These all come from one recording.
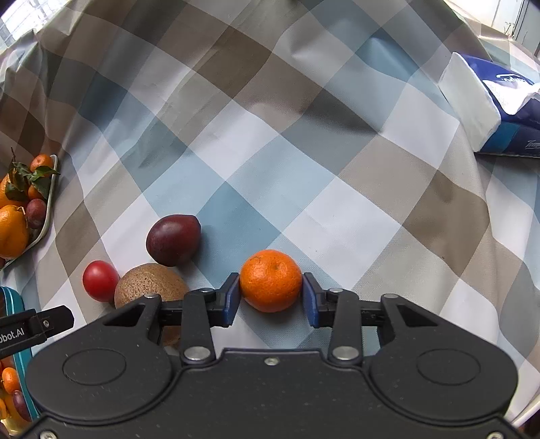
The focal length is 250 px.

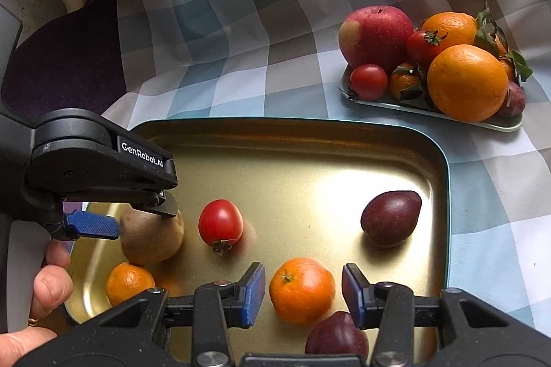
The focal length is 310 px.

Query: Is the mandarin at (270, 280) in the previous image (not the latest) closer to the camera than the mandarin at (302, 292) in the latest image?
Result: Yes
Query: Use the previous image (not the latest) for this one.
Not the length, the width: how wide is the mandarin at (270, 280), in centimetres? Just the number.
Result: 3.2
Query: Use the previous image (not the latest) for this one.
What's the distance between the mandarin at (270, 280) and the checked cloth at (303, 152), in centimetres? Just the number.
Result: 11.4
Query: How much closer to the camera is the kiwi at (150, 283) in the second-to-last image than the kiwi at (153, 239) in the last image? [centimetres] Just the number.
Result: 6.5
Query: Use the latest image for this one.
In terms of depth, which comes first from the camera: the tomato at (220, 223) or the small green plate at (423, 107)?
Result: tomato
